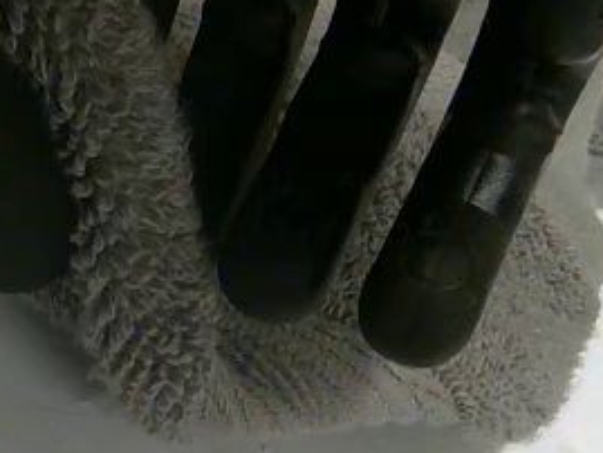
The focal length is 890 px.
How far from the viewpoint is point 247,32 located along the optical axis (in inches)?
5.41

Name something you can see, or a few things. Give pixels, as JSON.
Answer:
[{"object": "towel", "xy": [115, 261]}]

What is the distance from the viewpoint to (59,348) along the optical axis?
132mm

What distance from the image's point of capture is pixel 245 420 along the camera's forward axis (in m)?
0.146

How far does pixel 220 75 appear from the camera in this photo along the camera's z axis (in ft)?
0.444

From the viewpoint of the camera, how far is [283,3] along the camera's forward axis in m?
0.140

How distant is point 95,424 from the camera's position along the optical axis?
0.127 metres

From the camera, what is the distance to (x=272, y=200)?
0.398 ft

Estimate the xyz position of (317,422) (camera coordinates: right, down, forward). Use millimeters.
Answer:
(3, 35, 157)

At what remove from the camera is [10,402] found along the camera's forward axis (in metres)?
0.120
